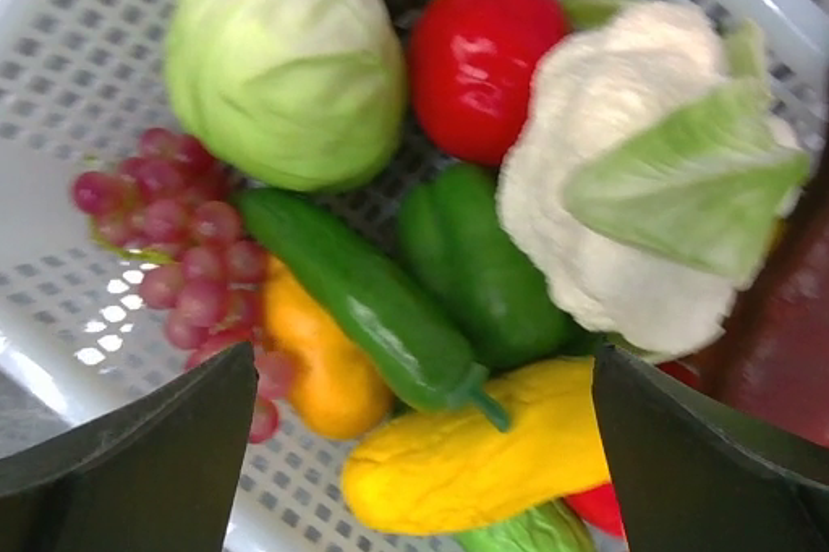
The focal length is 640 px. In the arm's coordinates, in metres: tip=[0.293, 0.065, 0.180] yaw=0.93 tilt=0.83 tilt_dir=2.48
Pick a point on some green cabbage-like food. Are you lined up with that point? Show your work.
Green cabbage-like food: at (284, 65)
Going straight down, the gripper lands at: (420, 331)
Offset right in the picture ≈ -0.044 m
Offset up in the picture ≈ 0.089 m
Picture right, in the arm's axes = (cos(yaw), sin(yaw)) = (cos(0.93), sin(0.93)) = (0.598, 0.802)
Picture up, in the arm's axes = (-sin(yaw), cos(yaw)) = (-0.802, 0.598)
Move = offset right · picture right + offset up · picture up = -0.044 · (0.598, 0.802) + 0.089 · (-0.802, 0.598) = (-0.098, 0.018) m
Target = tip + move = (0.293, 0.065) + (-0.098, 0.018) = (0.195, 0.083) m
Distance to move = √((-0.098)² + 0.018²) = 0.100 m
Lined up (within 0.02 m)? 0.100 ≥ 0.02, so no
